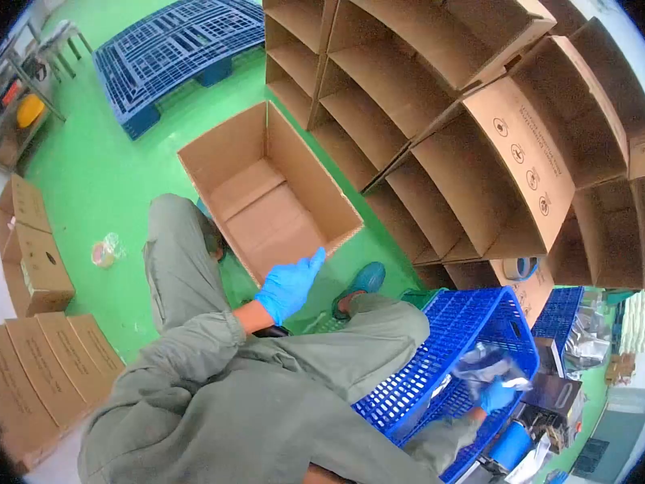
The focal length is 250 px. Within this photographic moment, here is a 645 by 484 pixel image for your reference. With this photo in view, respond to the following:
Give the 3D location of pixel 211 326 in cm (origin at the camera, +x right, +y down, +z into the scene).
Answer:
(-17.3, 13.0, 34.1)

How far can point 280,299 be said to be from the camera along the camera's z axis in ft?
1.353

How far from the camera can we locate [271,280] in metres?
0.434

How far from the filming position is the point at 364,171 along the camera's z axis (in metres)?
0.922

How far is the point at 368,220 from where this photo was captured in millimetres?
1010

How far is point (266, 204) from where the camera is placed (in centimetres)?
75.2

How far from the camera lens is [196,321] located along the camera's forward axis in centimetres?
34.0

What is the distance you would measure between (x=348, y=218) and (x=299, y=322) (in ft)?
1.462

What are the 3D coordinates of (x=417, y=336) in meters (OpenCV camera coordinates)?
(0.206, 0.203, 0.481)

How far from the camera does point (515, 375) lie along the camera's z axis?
44.9cm

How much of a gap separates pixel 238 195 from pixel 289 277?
1.383 ft

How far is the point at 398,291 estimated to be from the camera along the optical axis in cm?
102.7

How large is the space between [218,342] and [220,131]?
0.431 m

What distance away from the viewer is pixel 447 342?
1.789 ft

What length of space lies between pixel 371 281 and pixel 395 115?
0.605 meters

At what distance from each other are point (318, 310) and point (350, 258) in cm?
23.9

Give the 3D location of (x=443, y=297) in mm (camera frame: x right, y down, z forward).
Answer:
(413, 189, 756)

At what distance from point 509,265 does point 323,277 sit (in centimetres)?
66.2
